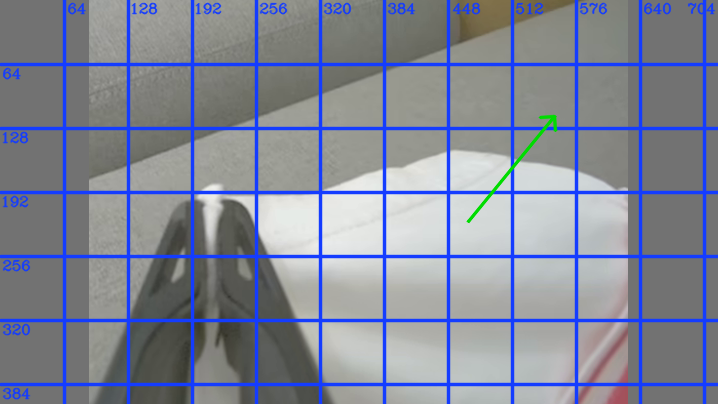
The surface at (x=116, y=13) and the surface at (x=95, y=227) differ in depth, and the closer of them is the surface at (x=95, y=227).
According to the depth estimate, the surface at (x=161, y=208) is 0.245 m from the camera.
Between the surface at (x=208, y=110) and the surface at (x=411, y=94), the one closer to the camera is the surface at (x=411, y=94).
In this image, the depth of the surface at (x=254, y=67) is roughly 0.424 m.
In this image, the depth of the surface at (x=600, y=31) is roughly 0.421 m.
